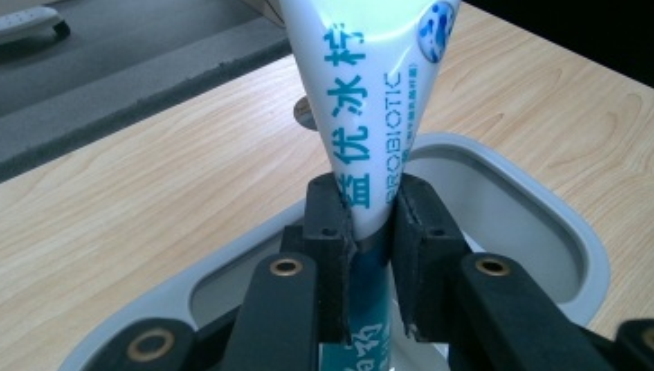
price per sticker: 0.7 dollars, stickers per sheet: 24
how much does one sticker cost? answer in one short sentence one sticker costs 0.7 dollars.
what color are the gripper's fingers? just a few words black
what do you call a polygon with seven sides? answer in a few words a heptagon
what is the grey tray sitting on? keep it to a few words a light wood-look table
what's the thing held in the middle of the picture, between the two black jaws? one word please tube
Is the point at (521, 199) less than 64 mm away from where the picture was taken? True or false? False.
